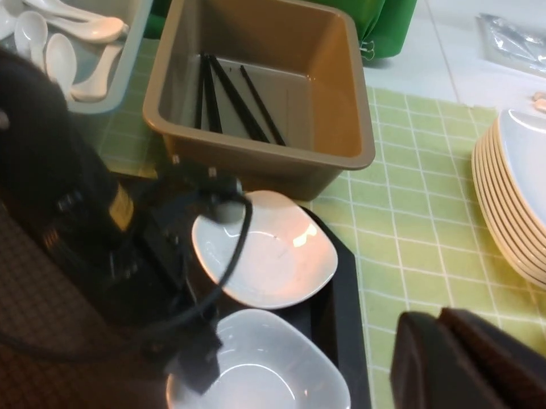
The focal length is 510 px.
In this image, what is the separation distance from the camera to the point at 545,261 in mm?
522

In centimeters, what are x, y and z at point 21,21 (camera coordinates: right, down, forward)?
(-31.6, -23.0, 64.1)

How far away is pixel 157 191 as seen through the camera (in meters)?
0.367

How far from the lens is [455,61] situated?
2.901 feet

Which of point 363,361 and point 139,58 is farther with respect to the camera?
point 139,58

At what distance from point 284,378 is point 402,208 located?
0.273 m

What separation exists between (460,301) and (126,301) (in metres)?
0.363

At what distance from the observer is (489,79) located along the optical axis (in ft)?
2.832

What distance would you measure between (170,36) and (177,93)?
68 millimetres

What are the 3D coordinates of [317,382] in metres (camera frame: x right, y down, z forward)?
(0.035, 0.140, 0.406)

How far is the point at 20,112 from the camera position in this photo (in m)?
0.228

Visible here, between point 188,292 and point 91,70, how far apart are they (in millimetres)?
420

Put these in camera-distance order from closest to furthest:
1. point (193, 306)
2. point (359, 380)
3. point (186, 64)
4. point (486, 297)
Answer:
point (193, 306), point (359, 380), point (486, 297), point (186, 64)

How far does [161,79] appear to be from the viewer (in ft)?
1.728

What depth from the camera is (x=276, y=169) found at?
1.709ft

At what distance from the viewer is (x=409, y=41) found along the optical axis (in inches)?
35.36

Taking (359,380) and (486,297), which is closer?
(359,380)

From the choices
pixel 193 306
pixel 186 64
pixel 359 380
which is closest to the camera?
pixel 193 306

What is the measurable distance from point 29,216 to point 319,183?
336 mm

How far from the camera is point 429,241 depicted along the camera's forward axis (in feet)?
1.907

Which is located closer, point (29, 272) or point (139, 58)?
point (29, 272)

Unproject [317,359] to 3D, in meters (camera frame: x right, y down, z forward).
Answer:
(0.035, 0.123, 0.410)

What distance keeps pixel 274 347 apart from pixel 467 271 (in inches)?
9.89
